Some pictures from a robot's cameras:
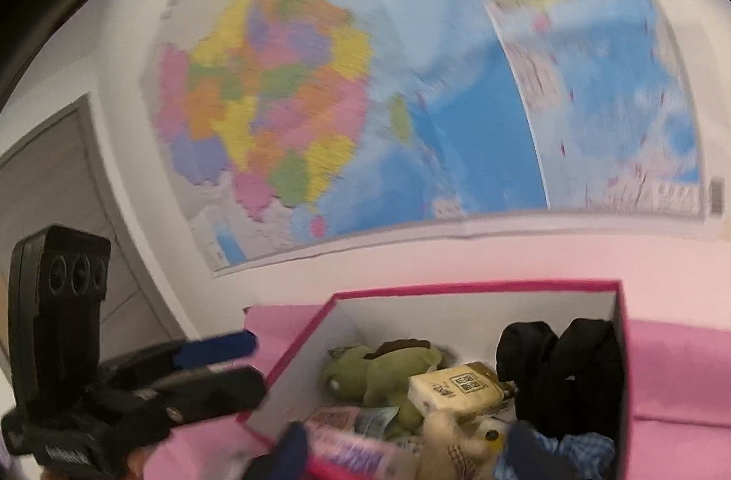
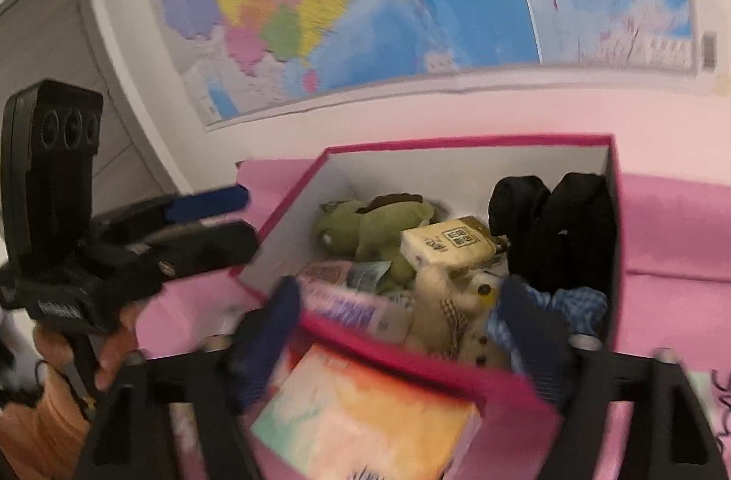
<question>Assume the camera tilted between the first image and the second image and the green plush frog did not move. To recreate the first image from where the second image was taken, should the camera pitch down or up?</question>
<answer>up</answer>
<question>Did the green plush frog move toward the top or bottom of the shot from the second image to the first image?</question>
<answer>bottom</answer>
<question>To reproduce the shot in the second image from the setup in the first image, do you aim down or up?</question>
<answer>down</answer>
